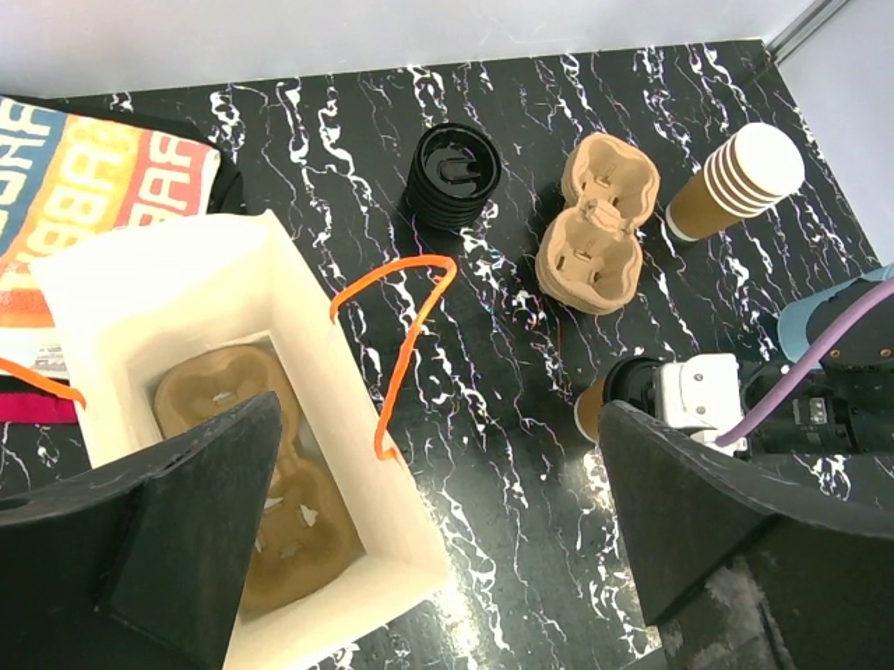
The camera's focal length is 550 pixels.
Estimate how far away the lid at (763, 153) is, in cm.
58.3
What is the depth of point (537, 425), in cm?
57.5
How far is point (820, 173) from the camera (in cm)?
81.0
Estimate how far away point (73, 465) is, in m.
0.45
